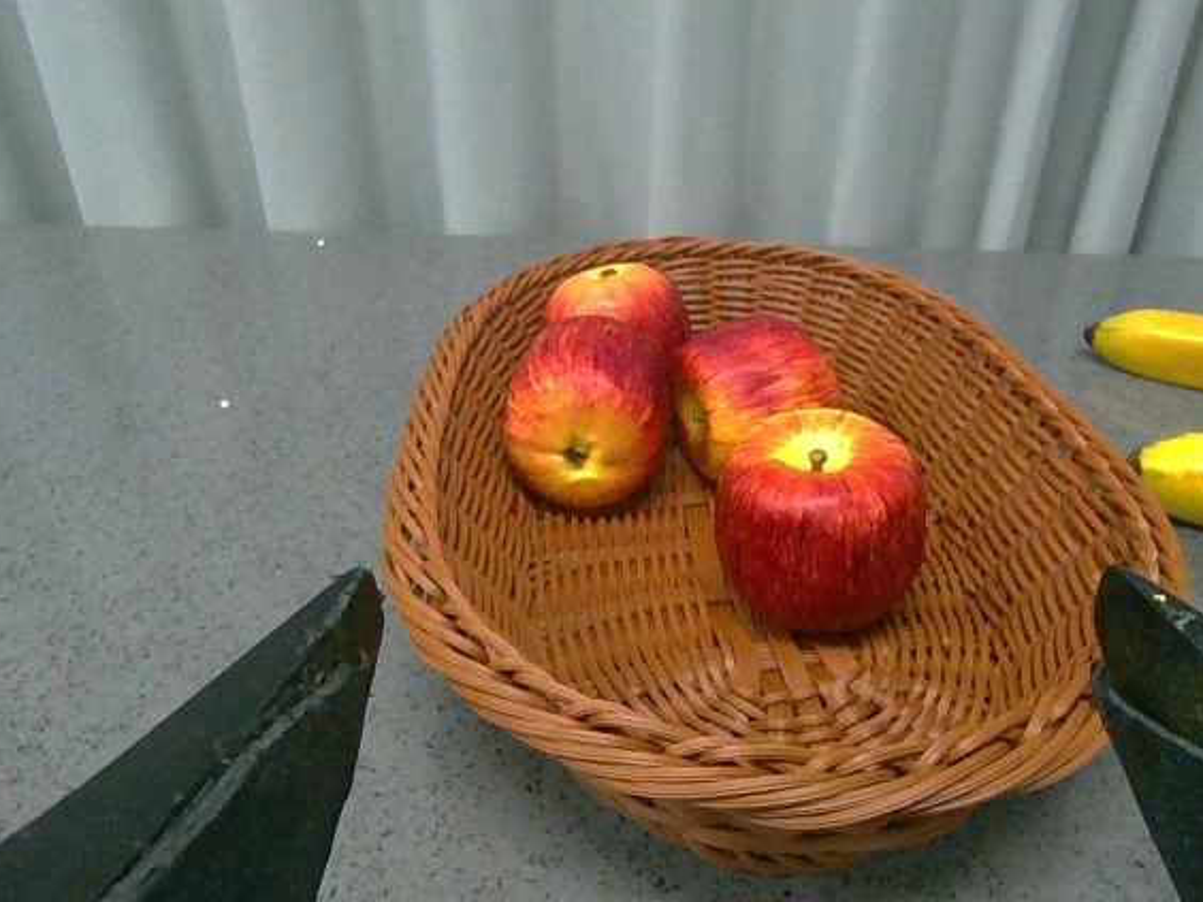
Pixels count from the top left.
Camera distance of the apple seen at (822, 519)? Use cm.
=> 24.4 centimetres
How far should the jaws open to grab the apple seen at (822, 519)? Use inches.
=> 2.5 inches
